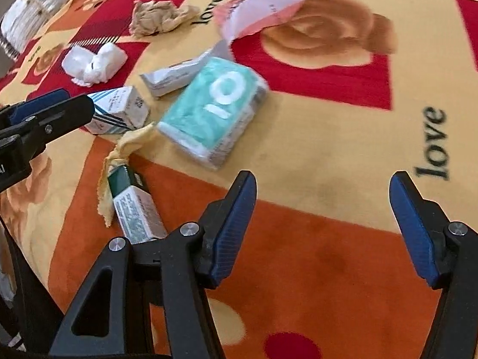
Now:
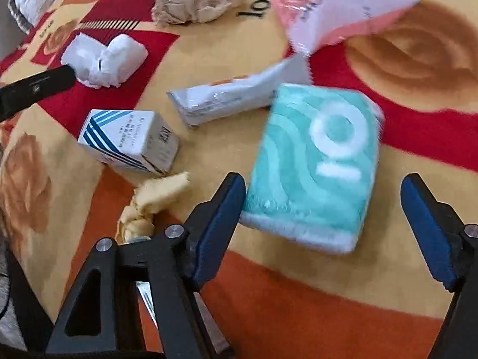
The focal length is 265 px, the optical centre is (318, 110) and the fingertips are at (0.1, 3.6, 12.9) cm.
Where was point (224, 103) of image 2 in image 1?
[177, 77]
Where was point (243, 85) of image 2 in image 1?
[188, 64]
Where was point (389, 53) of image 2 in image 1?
[291, 35]
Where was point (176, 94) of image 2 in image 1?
[146, 75]
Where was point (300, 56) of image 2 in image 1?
[225, 43]
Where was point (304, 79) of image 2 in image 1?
[226, 56]
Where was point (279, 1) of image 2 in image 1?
[217, 10]
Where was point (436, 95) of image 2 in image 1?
[324, 57]
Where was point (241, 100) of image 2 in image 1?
[188, 74]
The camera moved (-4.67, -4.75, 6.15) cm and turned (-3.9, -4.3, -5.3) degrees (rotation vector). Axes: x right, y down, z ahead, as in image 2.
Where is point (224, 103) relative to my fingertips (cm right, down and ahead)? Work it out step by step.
Same point in image 1: (177, 77)
Lens distortion: too large to triangulate
Estimated depth ≈ 13.6 cm
Right of the camera ≈ -5.1 cm
Down from the camera ≈ -0.4 cm
From the fingertips = (right, down, depth) - fingertips = (-5.1, -0.4, 13.6) - (0.1, 3.6, 12.9) = (-5.2, -4.0, 0.7) cm
Would the fingertips close on that exact spot? no
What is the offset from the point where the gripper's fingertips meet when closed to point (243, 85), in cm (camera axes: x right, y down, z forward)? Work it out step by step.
Same point in image 1: (188, 64)
Lens distortion: too large to triangulate
Estimated depth ≈ 13.7 cm
Right of the camera = (x - centre x) × depth / focal length = (243 - 318) × 13.7 / 265 = -3.9 cm
Down from the camera = (y - centre y) × depth / focal length = (85 - 110) × 13.7 / 265 = -1.3 cm
From the fingertips = (right, down, depth) - fingertips = (-3.9, -1.3, 13.7) - (0.1, 3.6, 12.9) = (-4.0, -4.9, 0.8) cm
Would the fingertips close on that exact spot? no
